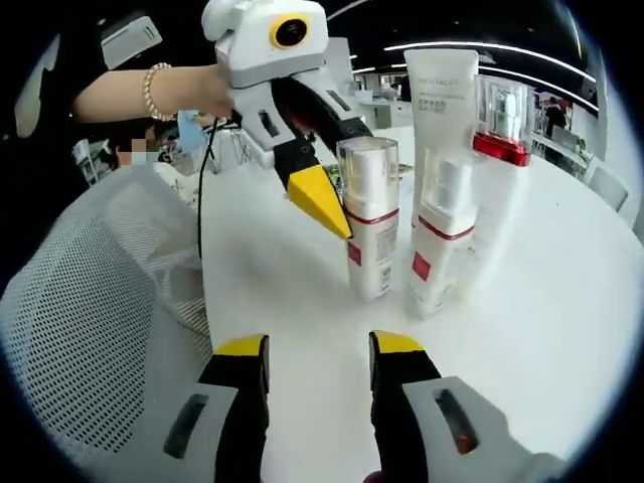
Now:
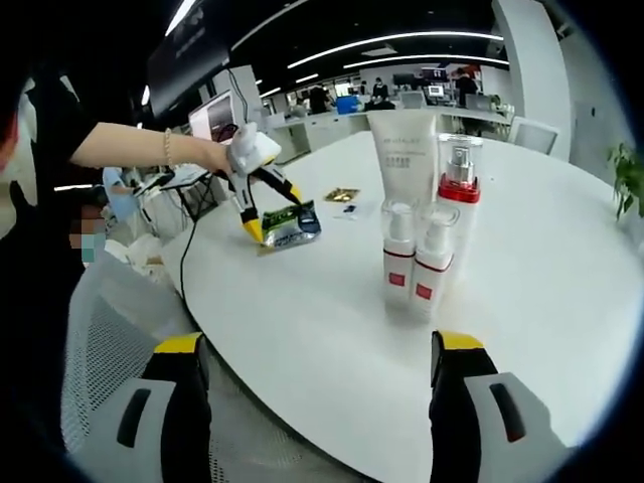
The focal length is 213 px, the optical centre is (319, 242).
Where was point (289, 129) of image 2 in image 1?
[374, 108]
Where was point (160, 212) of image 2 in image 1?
[226, 153]
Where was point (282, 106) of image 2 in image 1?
[373, 85]
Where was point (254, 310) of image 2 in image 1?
[253, 241]
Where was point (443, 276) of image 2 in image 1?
[450, 248]
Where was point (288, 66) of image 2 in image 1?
[385, 49]
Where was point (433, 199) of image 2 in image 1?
[468, 159]
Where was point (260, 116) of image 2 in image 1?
[348, 88]
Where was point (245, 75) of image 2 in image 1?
[339, 47]
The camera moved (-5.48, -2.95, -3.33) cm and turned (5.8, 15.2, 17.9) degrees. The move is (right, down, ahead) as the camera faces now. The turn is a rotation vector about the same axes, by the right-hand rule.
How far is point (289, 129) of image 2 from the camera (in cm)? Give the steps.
Match in image 1: (374, 108)
Lens distortion: too large to triangulate
Estimated depth ≈ 347.5 cm
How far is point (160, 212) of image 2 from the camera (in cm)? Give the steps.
Match in image 1: (226, 153)
Lens distortion: too large to triangulate
Estimated depth ≈ 146.3 cm
